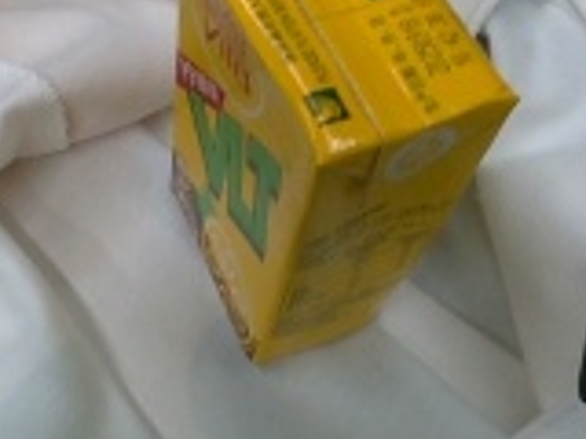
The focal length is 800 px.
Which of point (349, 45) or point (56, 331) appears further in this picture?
point (56, 331)

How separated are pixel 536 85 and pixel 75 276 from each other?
0.461ft

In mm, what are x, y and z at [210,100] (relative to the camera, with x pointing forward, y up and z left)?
(181, 27, 19)

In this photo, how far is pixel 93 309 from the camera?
23.0 cm

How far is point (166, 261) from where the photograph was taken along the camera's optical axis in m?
0.237

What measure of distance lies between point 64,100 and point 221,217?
0.187 feet

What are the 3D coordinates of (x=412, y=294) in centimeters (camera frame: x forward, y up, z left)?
(24.1, -2.2, -3.4)

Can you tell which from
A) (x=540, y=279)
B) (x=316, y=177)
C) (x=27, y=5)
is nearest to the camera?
(x=316, y=177)

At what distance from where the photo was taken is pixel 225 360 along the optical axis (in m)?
0.227

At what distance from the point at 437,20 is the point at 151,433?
132mm

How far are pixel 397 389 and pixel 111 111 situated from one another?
114mm

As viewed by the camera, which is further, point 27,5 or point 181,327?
point 27,5

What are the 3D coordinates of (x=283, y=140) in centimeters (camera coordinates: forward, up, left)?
(14.7, 1.5, 0.2)

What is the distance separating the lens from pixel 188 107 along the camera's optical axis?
0.654 feet

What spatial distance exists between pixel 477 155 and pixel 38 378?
0.123 m

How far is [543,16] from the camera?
0.227m

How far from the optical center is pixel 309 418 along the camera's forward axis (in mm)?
222

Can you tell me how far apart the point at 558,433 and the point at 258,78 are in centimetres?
8.3

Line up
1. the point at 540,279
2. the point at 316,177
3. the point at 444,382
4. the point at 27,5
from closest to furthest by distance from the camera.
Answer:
the point at 316,177, the point at 540,279, the point at 444,382, the point at 27,5

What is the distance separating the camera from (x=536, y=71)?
22.1cm

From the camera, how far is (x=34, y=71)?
213 mm

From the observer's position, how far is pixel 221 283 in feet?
0.734

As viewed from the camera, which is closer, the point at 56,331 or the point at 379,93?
the point at 379,93
